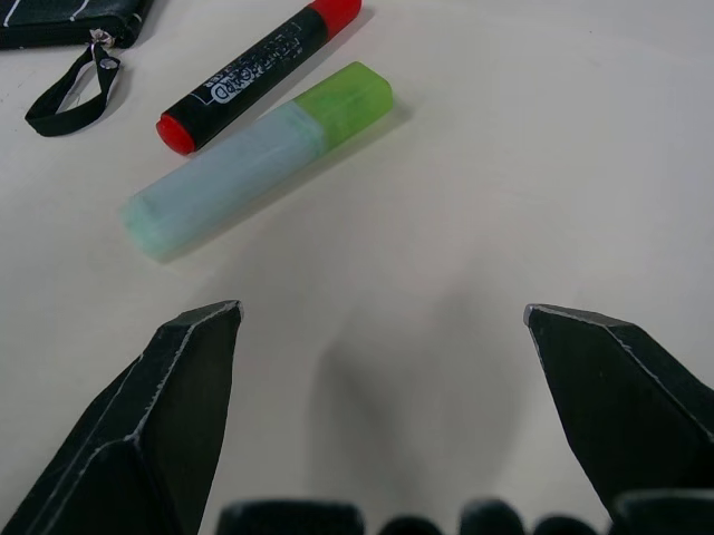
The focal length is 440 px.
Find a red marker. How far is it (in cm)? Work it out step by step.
Pixel: (204, 112)
Endpoints: (247, 51), (273, 85)
Size in pixels = sqrt((273 - 247)^2 + (85 - 51)^2) = 43 px
True size ≈ 1.7 cm
Distance from the camera = focal length * true size / size in pixels = 440 * 1.7 / 43 = 17.4 cm
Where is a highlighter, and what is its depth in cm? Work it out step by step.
Pixel: (209, 190)
Endpoints: (132, 239), (386, 82)
Size in pixels = sqrt((386 - 132)^2 + (239 - 82)^2) = 299 px
True size ≈ 11.3 cm
Distance from the camera = focal length * true size / size in pixels = 440 * 11.3 / 299 = 16.6 cm
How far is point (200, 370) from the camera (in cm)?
7.5
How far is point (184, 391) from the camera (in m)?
0.068
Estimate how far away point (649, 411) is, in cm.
6.5
